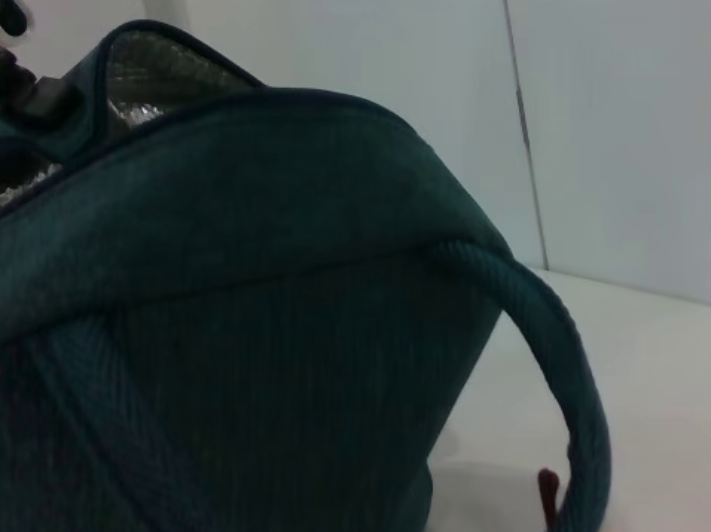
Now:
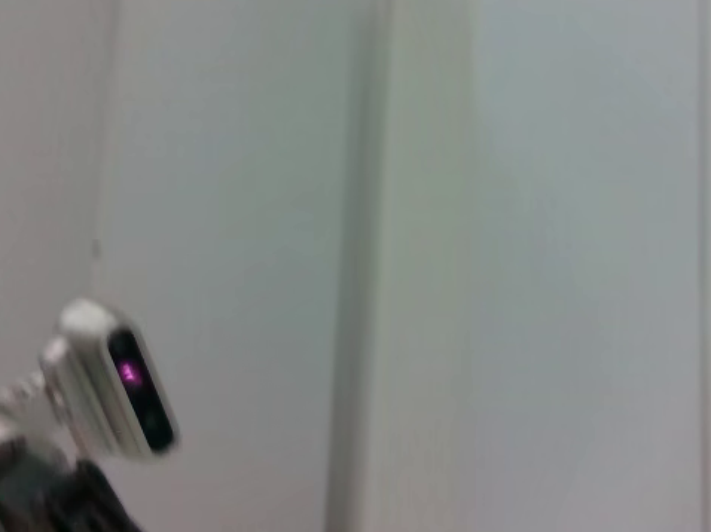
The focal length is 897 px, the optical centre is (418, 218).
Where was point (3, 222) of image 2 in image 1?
out of view
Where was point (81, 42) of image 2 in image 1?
out of view
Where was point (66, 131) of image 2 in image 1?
out of view
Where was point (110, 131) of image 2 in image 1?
out of view
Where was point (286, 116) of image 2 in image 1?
out of view
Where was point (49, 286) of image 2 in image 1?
out of view
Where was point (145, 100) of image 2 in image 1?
out of view
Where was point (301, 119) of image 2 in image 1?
out of view
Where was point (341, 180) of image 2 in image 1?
out of view
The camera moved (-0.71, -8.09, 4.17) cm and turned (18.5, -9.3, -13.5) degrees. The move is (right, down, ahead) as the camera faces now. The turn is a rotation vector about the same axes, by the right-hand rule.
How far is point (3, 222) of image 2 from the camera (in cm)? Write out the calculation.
Same point in image 1: out of view, so can't triangulate
Depth ≈ 128.1 cm
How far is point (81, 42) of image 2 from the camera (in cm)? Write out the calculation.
Same point in image 1: out of view, so can't triangulate
Depth ≈ 128.4 cm
